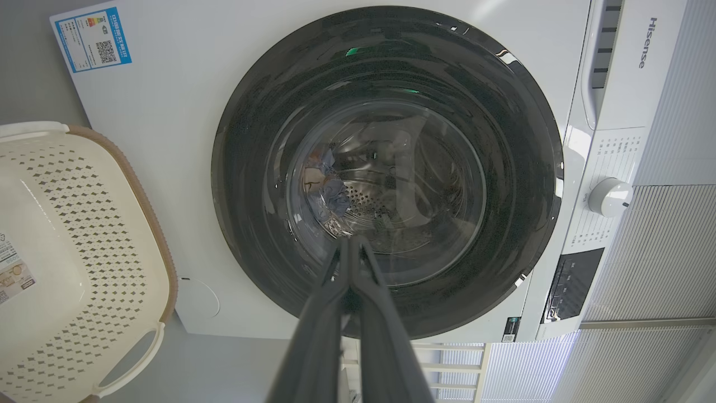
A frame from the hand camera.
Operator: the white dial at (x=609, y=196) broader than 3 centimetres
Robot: Yes.
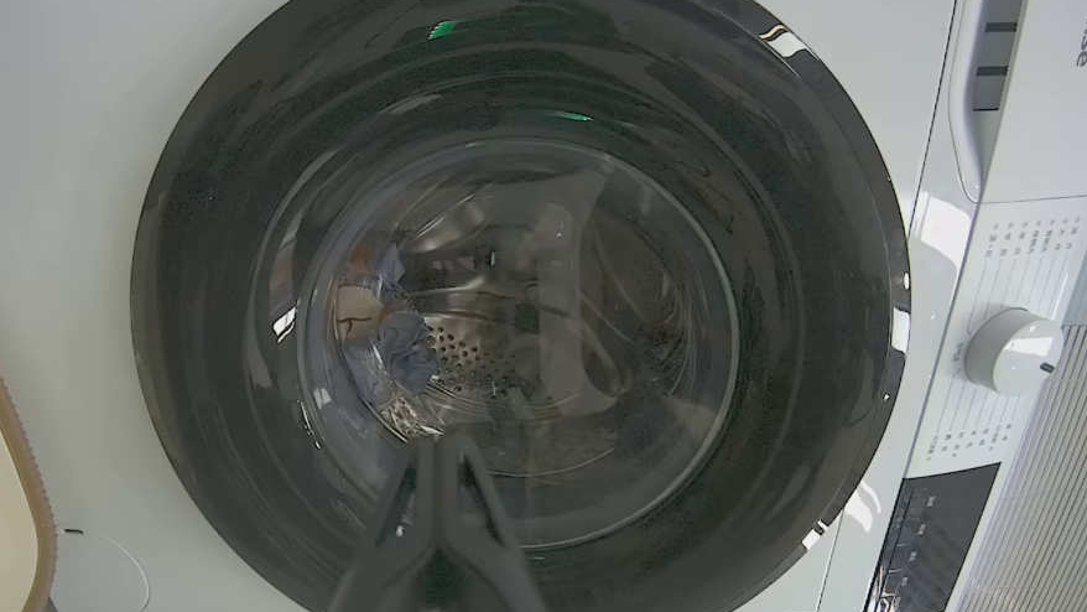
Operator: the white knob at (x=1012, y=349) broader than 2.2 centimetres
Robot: Yes.
